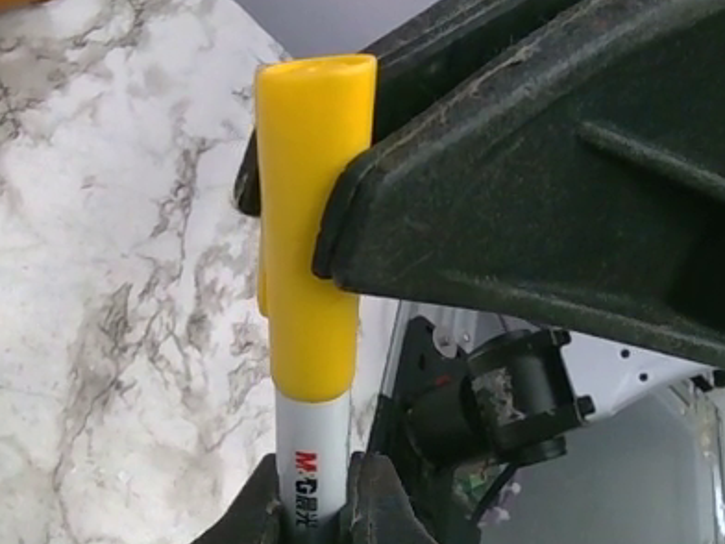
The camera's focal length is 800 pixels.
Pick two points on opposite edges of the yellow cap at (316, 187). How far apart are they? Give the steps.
True size ≈ 4.1 cm
Opposite edges: (316, 60), (316, 402)
Size in pixels = 402 - 60 = 342 px
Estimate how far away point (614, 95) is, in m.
0.099
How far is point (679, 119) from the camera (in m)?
0.109
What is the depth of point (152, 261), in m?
0.502
